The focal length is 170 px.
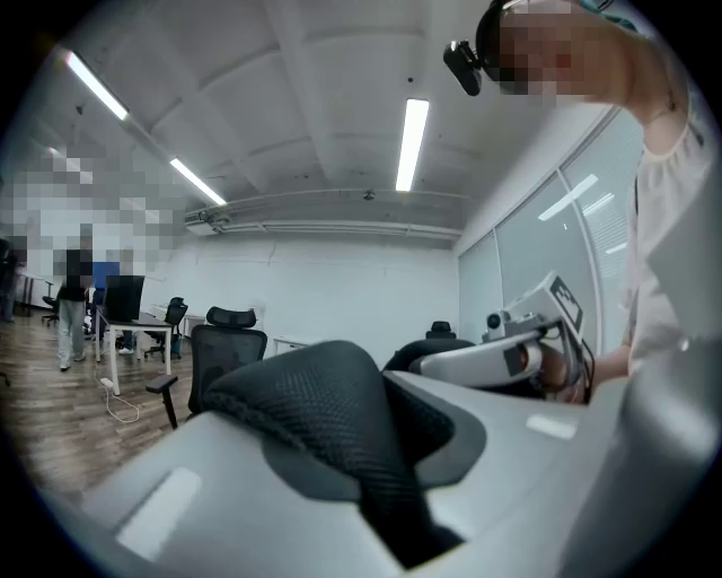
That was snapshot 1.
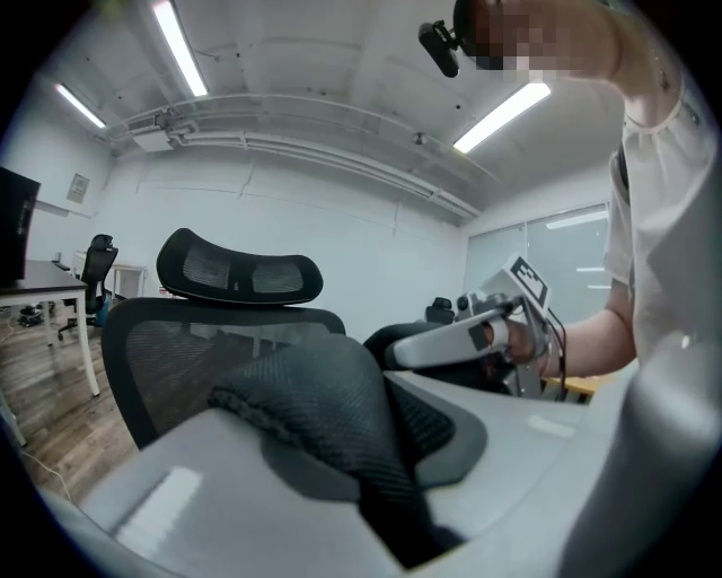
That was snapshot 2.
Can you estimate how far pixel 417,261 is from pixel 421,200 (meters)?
1.18 m
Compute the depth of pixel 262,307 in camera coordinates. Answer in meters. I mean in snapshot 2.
0.35 m
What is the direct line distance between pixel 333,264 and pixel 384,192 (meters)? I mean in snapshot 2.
1.53 m
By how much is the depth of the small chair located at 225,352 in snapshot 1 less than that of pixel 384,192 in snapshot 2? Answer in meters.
1.74 m
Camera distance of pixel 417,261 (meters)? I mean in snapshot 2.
2.82 m
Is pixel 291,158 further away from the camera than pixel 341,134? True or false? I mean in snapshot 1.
True
